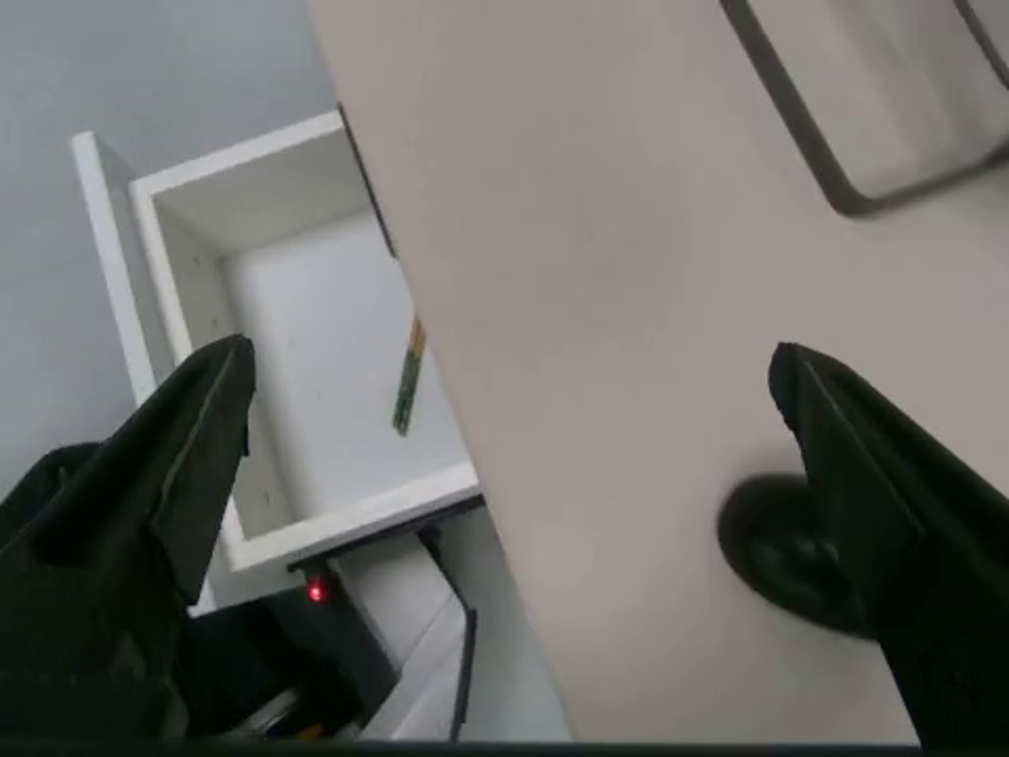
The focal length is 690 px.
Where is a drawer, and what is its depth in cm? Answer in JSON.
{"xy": [242, 244], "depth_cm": 67.2}
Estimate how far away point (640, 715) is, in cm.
20.2
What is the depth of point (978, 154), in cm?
24.5
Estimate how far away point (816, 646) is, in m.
0.21
